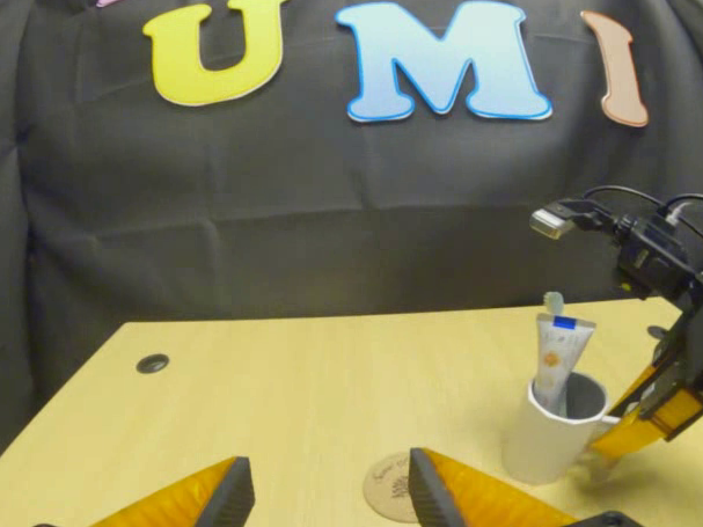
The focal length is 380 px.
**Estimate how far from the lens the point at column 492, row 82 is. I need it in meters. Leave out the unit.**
0.578

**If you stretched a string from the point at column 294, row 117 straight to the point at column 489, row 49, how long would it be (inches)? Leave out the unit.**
15.9

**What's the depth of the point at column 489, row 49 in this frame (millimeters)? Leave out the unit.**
554

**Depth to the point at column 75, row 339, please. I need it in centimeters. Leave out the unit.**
79.3

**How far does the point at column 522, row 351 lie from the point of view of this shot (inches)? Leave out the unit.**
22.2

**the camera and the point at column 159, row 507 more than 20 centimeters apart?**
No.

